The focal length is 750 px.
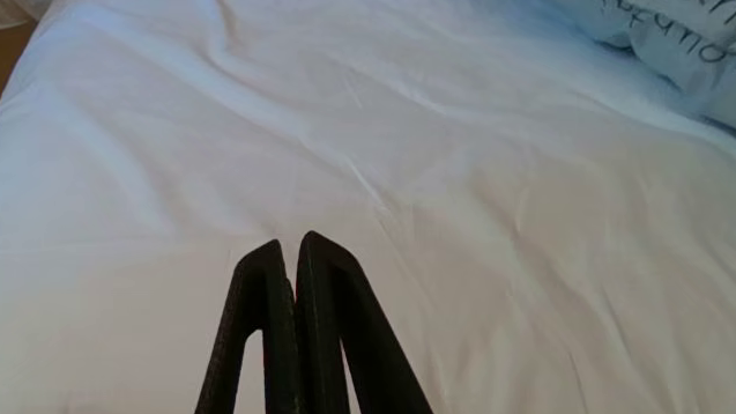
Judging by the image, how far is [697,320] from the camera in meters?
0.42

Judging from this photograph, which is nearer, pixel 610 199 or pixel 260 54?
pixel 610 199

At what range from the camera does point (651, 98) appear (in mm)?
604

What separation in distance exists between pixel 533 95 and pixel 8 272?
39.4cm

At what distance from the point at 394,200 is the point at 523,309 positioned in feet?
0.35

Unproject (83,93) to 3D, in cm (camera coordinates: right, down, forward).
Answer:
(-21.2, -8.7, 54.4)

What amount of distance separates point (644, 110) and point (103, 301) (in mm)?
408

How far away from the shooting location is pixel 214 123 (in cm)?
52.3

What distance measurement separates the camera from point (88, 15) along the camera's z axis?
665mm

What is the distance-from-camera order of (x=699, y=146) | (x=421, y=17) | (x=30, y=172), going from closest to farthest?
(x=30, y=172)
(x=699, y=146)
(x=421, y=17)

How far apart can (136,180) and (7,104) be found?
0.17 metres

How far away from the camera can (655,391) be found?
1.256 ft

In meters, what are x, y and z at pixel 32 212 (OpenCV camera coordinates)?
(-0.205, 0.001, 0.435)

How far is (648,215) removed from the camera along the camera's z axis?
48.2 cm

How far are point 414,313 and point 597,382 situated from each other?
0.305ft

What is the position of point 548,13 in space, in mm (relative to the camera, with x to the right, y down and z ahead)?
(150, -165, 711)

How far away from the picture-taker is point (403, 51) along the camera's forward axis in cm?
63.5

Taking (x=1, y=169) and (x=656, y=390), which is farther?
(x=1, y=169)

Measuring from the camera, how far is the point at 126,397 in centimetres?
34.2

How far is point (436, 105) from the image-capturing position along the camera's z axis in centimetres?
57.0

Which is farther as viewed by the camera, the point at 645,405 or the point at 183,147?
the point at 183,147

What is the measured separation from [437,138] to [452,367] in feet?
0.67

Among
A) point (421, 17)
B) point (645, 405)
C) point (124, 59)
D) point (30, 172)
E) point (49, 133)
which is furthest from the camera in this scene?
point (421, 17)
